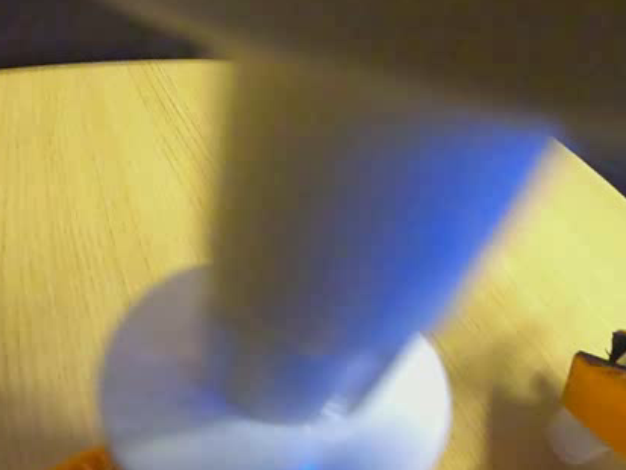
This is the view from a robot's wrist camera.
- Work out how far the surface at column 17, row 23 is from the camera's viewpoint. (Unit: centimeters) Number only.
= 29.4
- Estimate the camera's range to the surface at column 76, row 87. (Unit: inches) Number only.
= 12.6
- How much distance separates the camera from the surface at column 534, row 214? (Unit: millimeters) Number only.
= 346
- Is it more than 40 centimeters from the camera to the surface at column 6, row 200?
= nope
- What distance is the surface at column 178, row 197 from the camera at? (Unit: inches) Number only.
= 10.0
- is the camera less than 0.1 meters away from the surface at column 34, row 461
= nope
